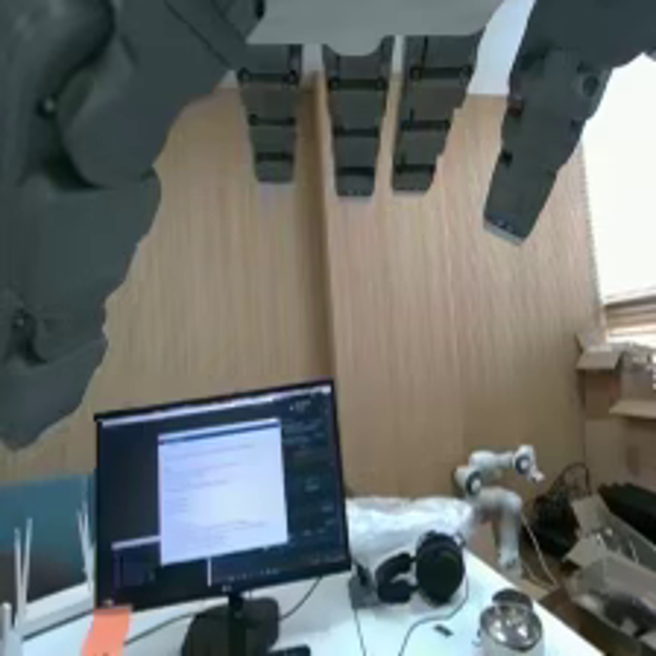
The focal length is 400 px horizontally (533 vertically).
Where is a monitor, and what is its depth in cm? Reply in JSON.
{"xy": [226, 490], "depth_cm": 89.2}
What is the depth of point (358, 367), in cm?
261.9
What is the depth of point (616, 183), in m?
3.007
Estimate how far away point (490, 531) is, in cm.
207.2
